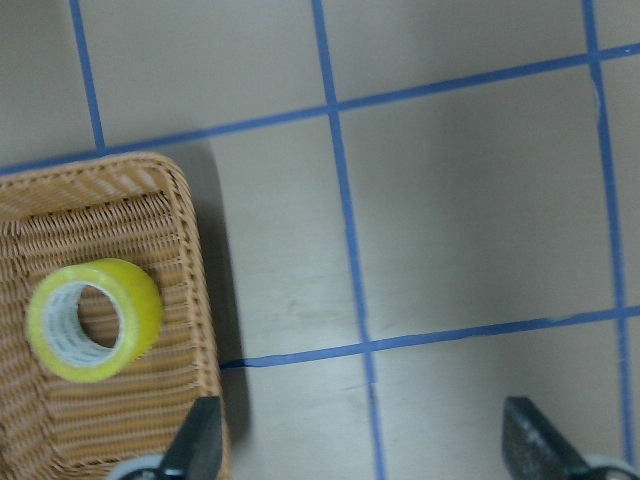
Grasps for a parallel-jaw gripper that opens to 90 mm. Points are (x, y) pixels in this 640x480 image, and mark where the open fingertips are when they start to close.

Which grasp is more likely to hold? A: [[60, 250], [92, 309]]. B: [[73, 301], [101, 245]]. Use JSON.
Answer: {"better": "A", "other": "finger_hits_object"}

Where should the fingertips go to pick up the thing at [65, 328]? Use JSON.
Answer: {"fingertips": [[111, 339], [127, 377]]}

